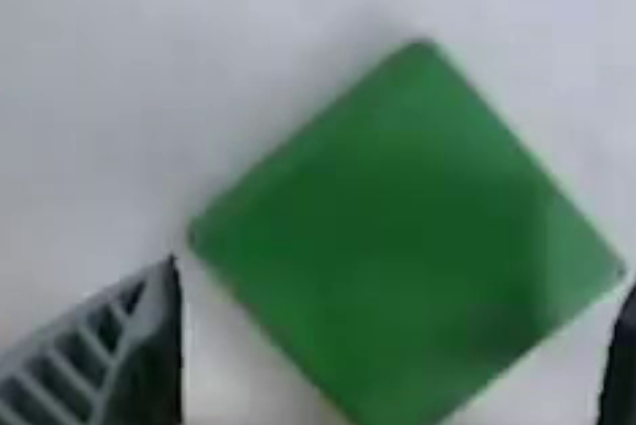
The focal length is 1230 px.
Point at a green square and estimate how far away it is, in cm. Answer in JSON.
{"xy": [401, 247], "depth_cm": 13.4}
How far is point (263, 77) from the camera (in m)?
0.134
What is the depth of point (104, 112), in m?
0.134
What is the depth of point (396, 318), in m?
0.136
